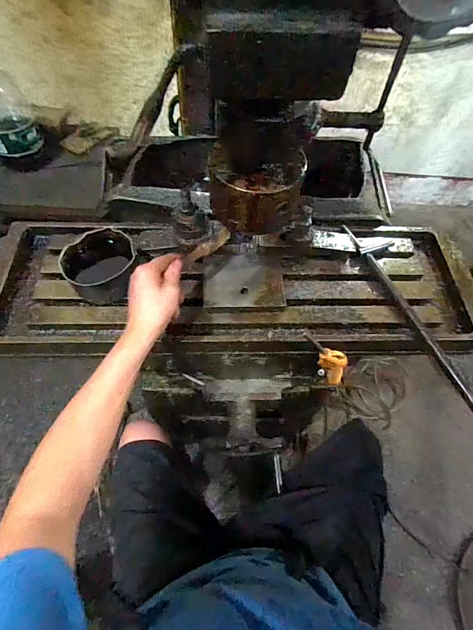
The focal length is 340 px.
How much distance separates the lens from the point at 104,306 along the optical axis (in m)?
0.529

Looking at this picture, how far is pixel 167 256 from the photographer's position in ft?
1.459

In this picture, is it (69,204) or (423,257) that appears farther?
(69,204)

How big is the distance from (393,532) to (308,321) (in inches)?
41.66

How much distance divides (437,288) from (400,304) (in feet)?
0.436

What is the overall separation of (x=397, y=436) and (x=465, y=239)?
1.252m

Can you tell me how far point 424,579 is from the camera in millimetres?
1122

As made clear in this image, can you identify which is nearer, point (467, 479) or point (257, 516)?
point (257, 516)

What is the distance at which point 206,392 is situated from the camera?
2.149ft

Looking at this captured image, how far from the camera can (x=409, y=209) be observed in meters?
2.007

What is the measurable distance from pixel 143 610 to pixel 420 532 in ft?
3.747

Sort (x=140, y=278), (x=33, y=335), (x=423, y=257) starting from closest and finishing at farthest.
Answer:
(x=140, y=278) → (x=33, y=335) → (x=423, y=257)

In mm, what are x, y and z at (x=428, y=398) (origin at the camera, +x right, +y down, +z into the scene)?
(760, 332, 1358)

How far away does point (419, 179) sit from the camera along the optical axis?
1.867 meters

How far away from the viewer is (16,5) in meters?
1.231

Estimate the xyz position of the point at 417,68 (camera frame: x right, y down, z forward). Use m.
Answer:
(0.785, -1.070, 1.488)

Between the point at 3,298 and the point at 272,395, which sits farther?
the point at 272,395

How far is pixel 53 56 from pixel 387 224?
1.499m

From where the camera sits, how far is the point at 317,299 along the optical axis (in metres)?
0.563

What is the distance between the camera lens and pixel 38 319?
528 mm

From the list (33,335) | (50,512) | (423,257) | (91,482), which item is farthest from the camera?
(423,257)

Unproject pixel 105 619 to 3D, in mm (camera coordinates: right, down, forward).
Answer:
(-191, 446, 503)

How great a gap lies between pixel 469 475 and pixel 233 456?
1.135m
